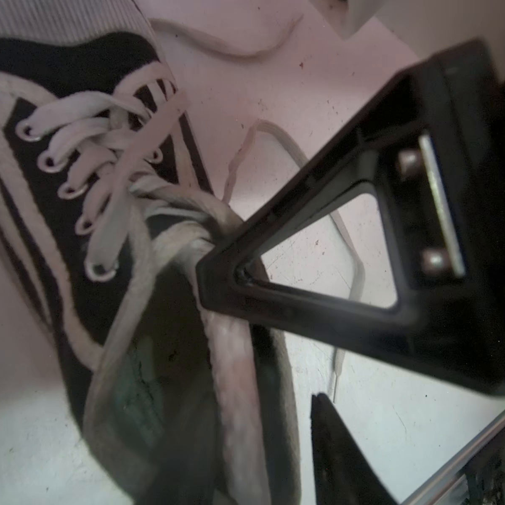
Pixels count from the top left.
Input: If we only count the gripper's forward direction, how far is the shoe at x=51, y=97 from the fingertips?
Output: 6.5 cm.
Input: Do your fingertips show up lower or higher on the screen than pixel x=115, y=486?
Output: Higher.
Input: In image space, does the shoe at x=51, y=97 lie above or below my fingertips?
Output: Above.
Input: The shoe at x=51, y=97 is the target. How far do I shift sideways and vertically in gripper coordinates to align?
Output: Left 8.5 cm, then up 8.8 cm.
